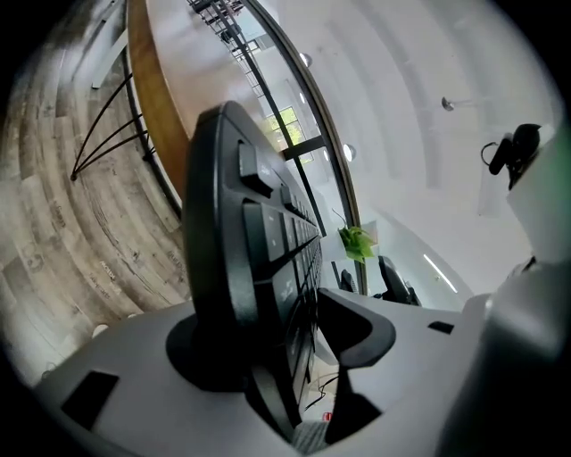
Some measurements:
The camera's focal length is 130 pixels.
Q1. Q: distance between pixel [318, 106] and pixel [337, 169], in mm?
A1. 335mm

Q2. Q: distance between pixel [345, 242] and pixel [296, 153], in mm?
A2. 505mm

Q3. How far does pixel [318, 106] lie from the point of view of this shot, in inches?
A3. 20.7in

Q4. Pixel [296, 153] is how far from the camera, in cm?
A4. 65.1cm

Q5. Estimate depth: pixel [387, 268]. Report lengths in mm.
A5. 162mm

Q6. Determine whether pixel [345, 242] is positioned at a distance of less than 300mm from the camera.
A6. no

